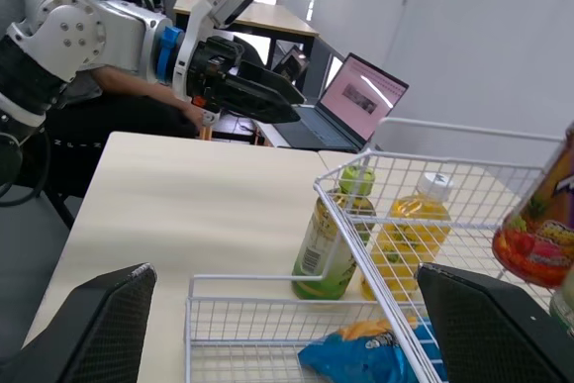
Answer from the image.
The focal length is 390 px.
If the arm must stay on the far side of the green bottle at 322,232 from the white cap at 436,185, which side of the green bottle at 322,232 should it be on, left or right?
left

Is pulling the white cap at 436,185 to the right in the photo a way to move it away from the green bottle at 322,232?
yes

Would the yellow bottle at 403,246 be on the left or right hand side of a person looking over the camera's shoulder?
right

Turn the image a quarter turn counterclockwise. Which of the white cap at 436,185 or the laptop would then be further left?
the laptop

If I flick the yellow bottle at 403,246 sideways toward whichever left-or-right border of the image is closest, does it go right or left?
right

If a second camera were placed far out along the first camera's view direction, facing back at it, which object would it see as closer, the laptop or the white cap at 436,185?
the laptop

